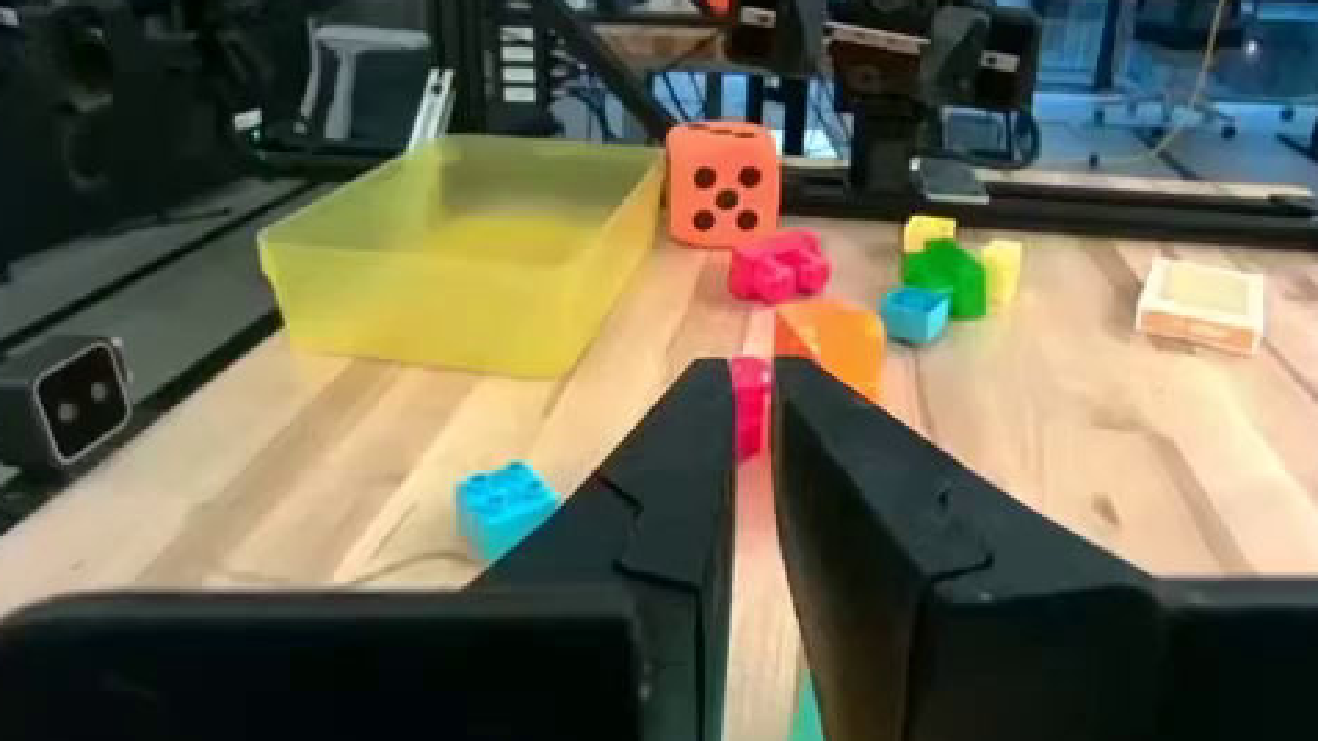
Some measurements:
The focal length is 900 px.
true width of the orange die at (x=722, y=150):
8.1cm
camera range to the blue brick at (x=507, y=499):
35.9cm
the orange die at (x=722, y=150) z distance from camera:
65.5cm
